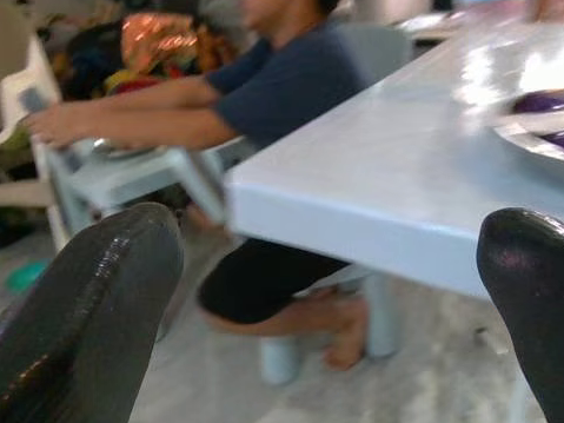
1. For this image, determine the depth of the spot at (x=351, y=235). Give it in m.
0.311 meters
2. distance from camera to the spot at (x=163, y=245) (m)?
0.092 meters
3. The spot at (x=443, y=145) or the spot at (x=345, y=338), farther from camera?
the spot at (x=345, y=338)
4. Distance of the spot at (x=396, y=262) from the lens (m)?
0.297 meters
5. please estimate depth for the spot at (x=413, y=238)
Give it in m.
0.287 meters
